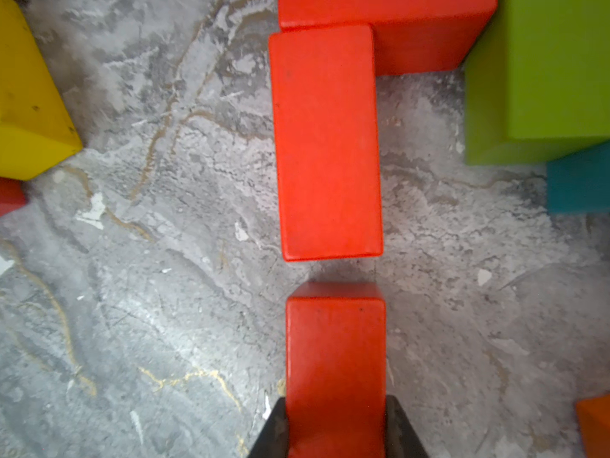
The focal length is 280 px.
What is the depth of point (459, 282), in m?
0.11
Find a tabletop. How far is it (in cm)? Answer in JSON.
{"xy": [124, 309], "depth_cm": 11.5}
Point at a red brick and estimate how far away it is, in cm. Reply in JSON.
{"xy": [335, 344], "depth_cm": 7.9}
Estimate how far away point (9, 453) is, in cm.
12.0
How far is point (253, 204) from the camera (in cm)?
11.1
